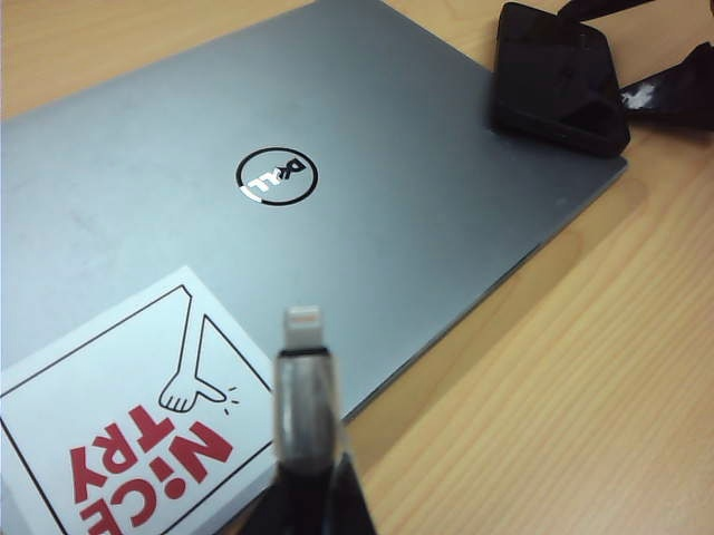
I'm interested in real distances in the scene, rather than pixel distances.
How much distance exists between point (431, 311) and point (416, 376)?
2.9 cm

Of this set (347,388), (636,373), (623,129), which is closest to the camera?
(347,388)

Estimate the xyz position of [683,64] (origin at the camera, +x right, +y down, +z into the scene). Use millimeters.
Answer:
(203, -132, 326)

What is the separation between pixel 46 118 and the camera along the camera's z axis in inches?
10.29

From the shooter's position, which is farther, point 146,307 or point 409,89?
point 409,89

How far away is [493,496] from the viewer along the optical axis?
197 mm

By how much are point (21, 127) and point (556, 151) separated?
283 mm

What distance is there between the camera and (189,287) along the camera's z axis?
0.701 feet

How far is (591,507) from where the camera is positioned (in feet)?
0.652

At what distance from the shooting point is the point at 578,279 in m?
0.262

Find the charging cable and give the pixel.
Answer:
(304, 377)

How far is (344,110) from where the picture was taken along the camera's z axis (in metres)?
0.288

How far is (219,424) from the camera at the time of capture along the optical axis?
0.183 metres

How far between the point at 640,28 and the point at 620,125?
0.611ft

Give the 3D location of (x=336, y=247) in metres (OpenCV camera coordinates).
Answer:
(-0.014, -0.010, 0.233)

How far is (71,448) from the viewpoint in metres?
0.174

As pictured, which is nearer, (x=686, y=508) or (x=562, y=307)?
(x=686, y=508)

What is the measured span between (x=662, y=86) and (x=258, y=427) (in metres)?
0.319
